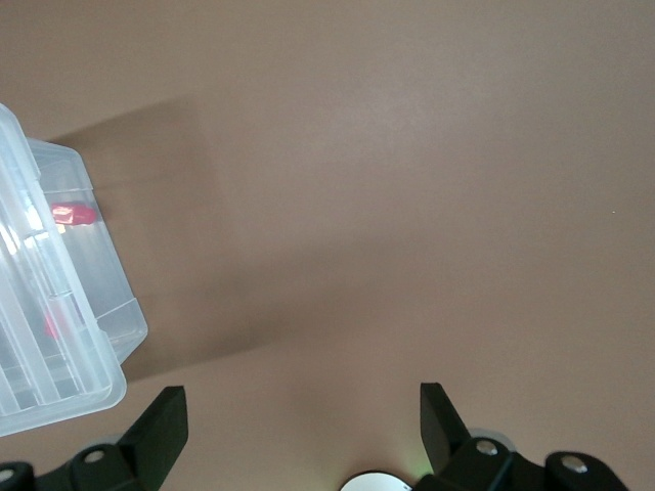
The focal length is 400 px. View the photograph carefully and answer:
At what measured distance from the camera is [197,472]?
0.720 metres

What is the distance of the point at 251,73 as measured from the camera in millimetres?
592

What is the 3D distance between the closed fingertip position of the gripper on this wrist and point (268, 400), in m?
0.569

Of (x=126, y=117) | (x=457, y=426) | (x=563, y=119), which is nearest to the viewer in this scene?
(x=457, y=426)

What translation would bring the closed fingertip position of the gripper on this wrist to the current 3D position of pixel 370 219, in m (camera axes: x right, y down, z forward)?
(0.075, -0.103, 0.455)

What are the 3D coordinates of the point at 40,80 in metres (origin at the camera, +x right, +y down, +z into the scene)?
(-0.453, -0.261, 0.613)

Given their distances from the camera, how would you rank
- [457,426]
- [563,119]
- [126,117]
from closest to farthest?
[457,426], [563,119], [126,117]

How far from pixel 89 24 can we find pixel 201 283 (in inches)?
16.99

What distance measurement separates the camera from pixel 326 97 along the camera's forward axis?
0.591 meters

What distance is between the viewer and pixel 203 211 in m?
0.633

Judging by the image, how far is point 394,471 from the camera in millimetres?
694

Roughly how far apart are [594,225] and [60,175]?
2.647 feet

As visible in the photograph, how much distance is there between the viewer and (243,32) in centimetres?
58.3

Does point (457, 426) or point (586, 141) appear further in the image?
point (586, 141)

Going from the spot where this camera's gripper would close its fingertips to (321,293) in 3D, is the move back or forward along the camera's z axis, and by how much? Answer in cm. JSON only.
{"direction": "forward", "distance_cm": 48.2}

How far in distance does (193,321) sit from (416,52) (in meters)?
0.550

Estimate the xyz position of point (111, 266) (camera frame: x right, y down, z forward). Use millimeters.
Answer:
(-354, 31, 636)

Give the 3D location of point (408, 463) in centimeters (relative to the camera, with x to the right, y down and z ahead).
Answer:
(13.8, 38.0, 69.0)

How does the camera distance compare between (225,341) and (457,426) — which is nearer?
(457,426)

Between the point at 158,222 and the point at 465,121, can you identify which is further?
the point at 158,222

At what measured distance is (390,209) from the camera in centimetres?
61.5

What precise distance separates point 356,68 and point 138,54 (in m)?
0.332

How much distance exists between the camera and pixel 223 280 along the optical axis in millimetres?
652

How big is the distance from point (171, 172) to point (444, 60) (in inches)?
17.63

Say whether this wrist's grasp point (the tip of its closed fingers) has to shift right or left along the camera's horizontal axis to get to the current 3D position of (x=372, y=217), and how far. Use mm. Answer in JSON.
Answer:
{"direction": "right", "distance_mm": 76}

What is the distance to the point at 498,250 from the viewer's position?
61.5 cm

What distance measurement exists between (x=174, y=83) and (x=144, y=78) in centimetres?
4.7
